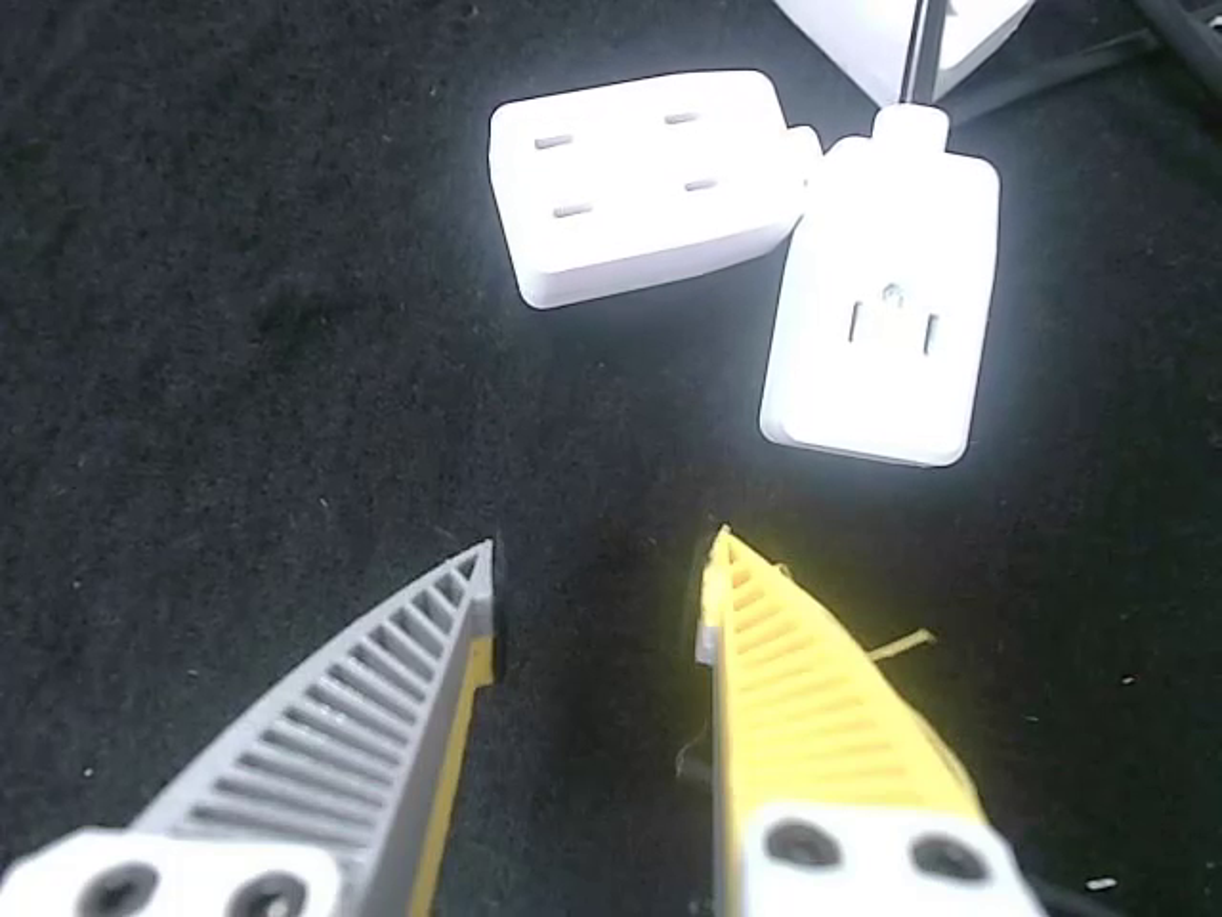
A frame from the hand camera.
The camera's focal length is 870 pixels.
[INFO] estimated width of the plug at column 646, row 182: 0.032 m
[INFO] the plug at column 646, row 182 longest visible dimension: 0.052 m
